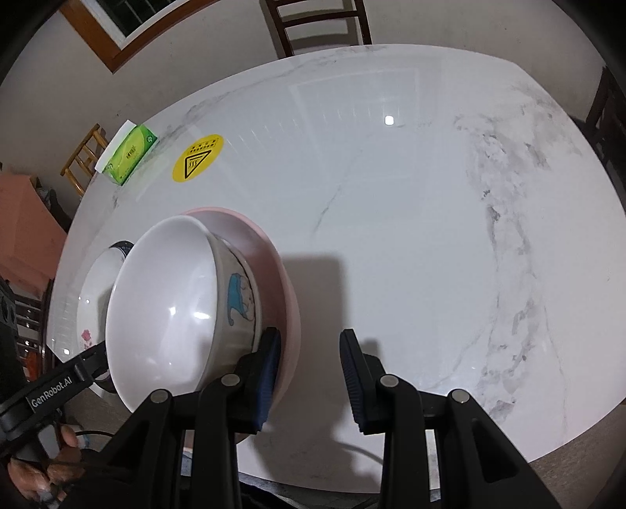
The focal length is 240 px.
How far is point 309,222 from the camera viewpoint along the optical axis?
21.4 centimetres

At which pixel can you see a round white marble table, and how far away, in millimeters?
(411, 195), 196 millimeters

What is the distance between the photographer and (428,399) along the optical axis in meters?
0.068

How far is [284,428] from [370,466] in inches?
2.97

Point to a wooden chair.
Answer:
[321, 17]

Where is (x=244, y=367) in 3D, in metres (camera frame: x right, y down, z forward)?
(-0.025, 0.037, 0.085)

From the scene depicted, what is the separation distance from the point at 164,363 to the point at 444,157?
305 millimetres

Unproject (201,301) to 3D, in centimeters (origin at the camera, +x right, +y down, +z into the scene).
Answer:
(-7.4, 2.1, 15.4)

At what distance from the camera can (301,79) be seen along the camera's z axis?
0.322 metres

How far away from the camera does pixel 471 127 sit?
203 mm

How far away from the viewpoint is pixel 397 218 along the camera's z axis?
0.193 meters

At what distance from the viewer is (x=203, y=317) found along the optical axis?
154 millimetres

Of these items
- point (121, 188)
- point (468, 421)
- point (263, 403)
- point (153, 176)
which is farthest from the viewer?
point (121, 188)

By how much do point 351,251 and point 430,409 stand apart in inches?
5.69

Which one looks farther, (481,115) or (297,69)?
(297,69)

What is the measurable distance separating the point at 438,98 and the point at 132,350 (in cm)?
43.1

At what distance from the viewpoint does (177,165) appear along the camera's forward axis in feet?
1.050

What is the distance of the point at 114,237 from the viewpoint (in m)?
0.317

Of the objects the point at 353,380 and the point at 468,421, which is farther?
the point at 353,380
